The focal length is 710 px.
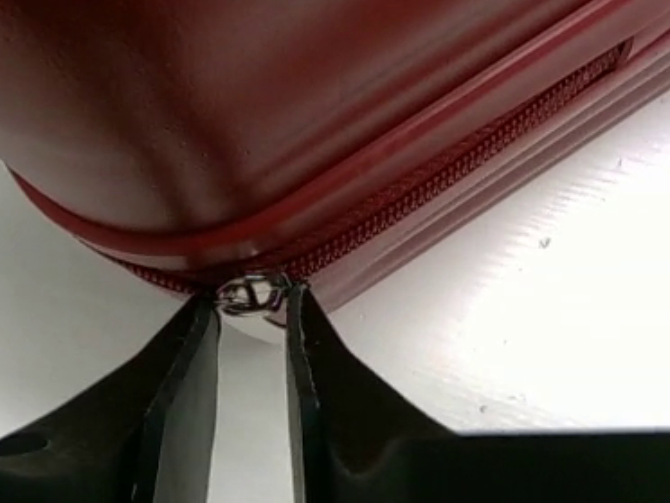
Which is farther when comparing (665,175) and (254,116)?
(665,175)

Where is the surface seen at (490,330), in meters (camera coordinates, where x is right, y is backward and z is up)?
(0.055, -0.259, -0.028)

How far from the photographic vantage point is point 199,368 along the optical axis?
107 millimetres

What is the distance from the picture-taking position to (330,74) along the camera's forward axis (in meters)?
0.105

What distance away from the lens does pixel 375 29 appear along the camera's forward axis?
0.339 ft

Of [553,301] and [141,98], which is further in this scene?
[553,301]

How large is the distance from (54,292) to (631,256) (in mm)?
215

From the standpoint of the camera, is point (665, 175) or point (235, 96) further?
point (665, 175)

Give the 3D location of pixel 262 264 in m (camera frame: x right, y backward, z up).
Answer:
(-0.015, -0.142, -0.002)

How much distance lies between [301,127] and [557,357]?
0.175 metres

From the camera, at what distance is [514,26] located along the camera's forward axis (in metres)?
0.127

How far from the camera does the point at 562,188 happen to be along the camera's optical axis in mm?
268

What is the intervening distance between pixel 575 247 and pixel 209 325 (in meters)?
0.174

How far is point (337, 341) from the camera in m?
0.114

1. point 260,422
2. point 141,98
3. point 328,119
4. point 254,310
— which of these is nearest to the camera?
point 141,98

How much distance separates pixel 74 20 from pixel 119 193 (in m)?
0.041

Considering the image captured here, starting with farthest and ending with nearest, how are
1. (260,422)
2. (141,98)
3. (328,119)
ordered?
1. (260,422)
2. (328,119)
3. (141,98)

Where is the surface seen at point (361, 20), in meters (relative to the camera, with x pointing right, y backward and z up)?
(0.004, -0.100, 0.033)

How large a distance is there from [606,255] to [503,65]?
0.482 ft

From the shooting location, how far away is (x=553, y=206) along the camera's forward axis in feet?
0.876

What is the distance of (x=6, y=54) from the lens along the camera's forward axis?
7.8 cm

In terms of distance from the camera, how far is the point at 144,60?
8.2 cm

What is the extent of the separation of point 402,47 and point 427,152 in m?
0.033
